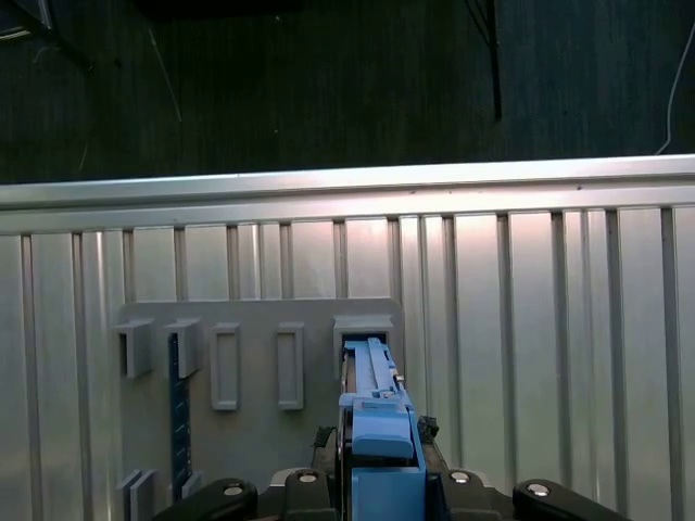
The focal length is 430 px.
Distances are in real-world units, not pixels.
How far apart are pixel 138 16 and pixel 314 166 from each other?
630 mm

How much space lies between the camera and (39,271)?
0.319m

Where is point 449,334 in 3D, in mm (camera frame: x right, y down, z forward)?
(74, 51, 313)

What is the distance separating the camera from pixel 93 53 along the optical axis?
1150 millimetres

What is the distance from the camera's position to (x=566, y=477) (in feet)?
1.023

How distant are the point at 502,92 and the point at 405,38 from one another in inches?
11.52

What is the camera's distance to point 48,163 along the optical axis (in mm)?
1154

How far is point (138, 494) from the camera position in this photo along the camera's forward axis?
292 mm

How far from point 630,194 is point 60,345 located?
436 mm

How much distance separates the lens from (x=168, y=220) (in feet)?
1.036

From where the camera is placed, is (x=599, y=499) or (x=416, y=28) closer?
(x=599, y=499)

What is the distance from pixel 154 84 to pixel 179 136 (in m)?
0.158

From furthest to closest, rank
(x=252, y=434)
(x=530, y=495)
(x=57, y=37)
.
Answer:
(x=57, y=37) → (x=252, y=434) → (x=530, y=495)

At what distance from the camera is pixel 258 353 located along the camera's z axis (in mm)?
305

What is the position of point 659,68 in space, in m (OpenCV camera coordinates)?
(0.825, -0.520, 1.123)

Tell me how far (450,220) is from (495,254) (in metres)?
0.041

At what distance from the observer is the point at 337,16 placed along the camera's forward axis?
1134 mm

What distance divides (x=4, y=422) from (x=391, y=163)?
972 mm

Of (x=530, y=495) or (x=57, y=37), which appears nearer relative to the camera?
(x=530, y=495)

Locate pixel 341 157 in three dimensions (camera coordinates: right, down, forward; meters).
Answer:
(-0.017, -0.283, 1.132)

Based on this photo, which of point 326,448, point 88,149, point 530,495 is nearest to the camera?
point 530,495

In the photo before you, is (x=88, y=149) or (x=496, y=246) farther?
(x=88, y=149)

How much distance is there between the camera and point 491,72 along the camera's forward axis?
112.1 cm
